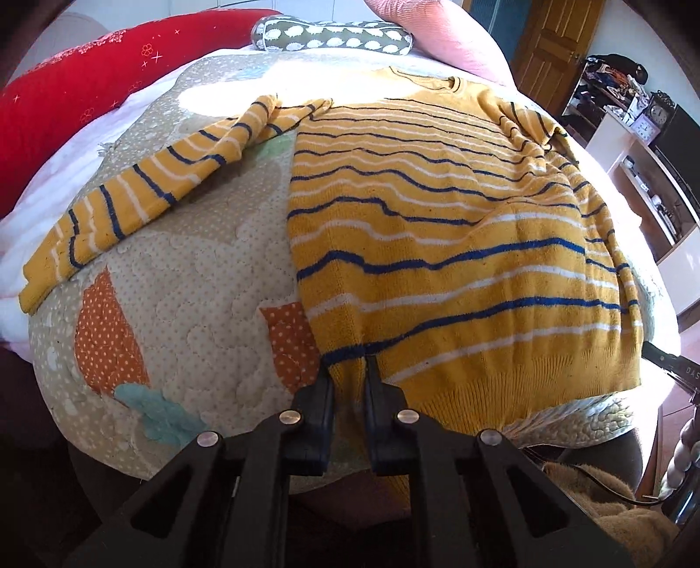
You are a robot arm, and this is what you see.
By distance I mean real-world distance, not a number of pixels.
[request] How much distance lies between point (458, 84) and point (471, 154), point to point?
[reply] roughly 25.9 centimeters
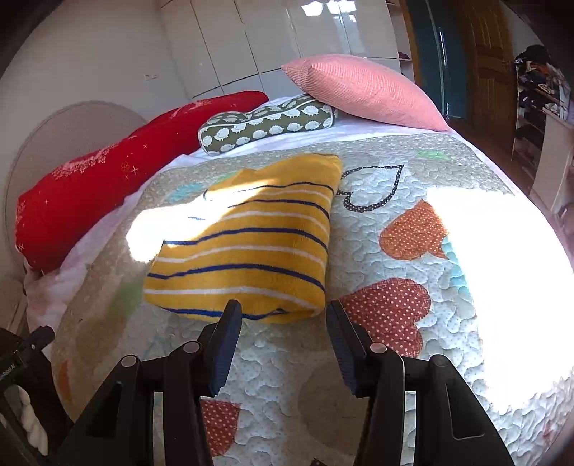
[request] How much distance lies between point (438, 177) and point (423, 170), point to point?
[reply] roughly 2.8 centimeters
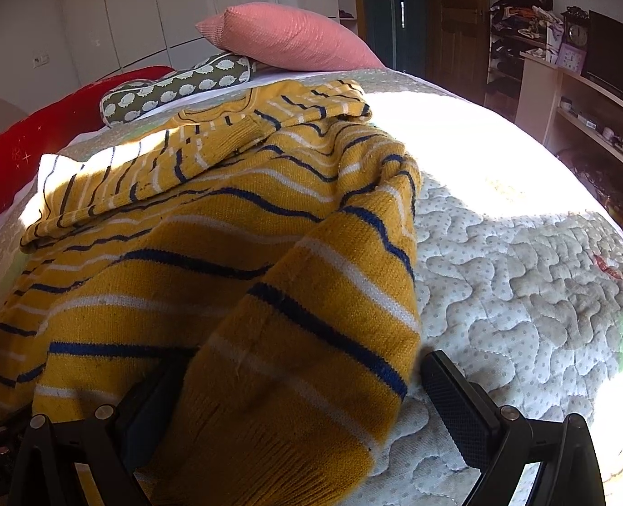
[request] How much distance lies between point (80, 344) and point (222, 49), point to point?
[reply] roughly 77.9 centimeters
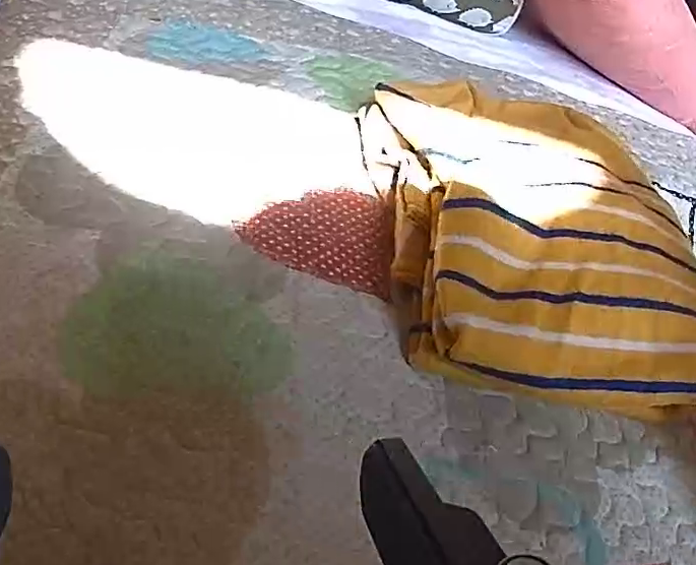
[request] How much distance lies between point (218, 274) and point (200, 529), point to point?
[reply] roughly 12.8 centimeters
